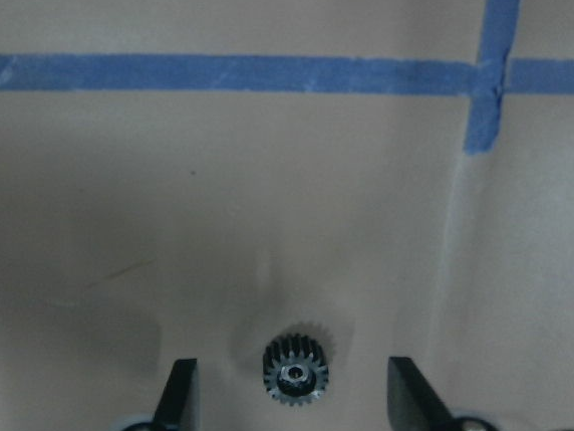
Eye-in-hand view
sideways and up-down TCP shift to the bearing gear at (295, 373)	right 0.001 meters and up 0.002 meters
